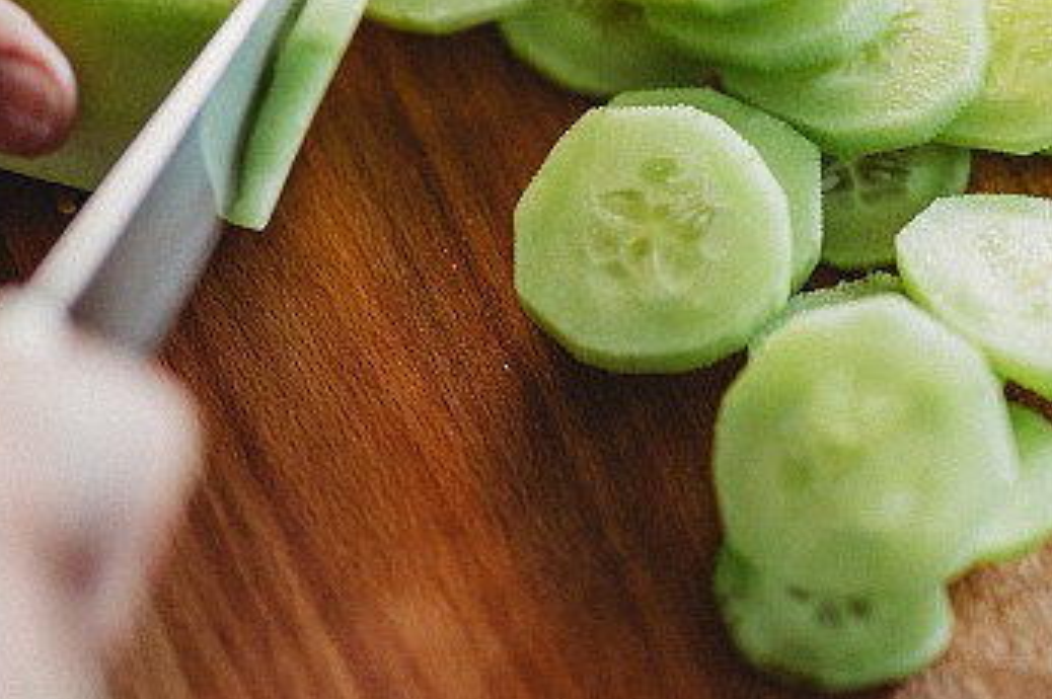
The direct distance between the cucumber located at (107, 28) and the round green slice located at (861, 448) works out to 11.6 centimeters.
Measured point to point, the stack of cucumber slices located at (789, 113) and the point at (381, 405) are 7.2 centimeters apart.
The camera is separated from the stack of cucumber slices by 32.9 centimeters.
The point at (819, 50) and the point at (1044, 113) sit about 3.5 centimeters from each other.
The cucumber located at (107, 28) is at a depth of 31.3 centimeters.
